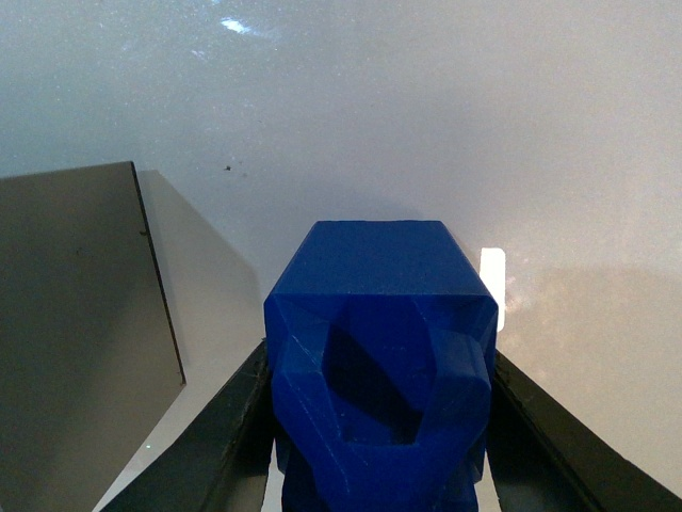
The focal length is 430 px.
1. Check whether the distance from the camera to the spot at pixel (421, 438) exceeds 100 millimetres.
No
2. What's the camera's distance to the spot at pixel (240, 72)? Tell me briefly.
Roughly 141 millimetres from the viewpoint.
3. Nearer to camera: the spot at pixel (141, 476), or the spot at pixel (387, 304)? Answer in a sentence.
The closer one is the spot at pixel (141, 476).
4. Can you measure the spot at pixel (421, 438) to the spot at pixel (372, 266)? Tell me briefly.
About 41 millimetres apart.
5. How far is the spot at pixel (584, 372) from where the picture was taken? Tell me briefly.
Close to 156 millimetres.
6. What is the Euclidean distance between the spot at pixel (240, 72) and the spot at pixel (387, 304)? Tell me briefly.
About 102 millimetres apart.
